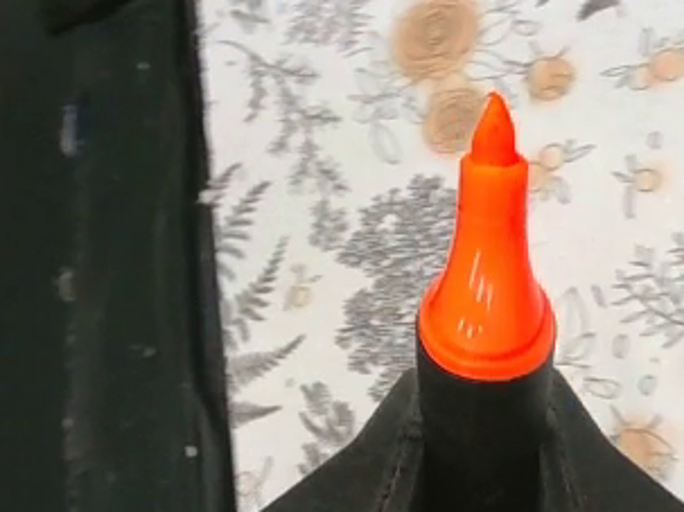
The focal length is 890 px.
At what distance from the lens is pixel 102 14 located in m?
0.47

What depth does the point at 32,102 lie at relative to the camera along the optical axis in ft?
1.59

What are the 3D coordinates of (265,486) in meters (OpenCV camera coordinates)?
(-0.027, 0.085, 0.334)

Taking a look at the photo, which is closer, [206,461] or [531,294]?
[531,294]

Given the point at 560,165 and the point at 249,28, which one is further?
the point at 249,28

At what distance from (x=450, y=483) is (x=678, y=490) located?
0.565 ft

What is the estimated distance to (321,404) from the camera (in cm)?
33.1

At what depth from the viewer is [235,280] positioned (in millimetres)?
373

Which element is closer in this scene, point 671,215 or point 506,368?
point 506,368

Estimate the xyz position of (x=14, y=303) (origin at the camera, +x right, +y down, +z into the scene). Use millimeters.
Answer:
(-150, 23, 444)

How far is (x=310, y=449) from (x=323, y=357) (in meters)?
0.03

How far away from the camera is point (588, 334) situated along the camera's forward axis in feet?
0.92

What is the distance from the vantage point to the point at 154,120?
16.92 inches

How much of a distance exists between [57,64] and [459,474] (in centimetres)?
42.6

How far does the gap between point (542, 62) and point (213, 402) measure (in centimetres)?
18.4

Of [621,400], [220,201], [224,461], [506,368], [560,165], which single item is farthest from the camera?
[220,201]

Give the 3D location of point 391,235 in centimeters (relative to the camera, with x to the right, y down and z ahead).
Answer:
(1.9, -0.8, 33.7)

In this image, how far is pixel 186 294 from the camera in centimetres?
38.6

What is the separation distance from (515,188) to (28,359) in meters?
0.37

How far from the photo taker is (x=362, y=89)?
0.37 metres

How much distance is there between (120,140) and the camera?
0.44m

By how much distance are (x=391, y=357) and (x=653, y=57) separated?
0.14 m

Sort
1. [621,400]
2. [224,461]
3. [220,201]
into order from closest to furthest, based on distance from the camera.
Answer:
[621,400], [224,461], [220,201]
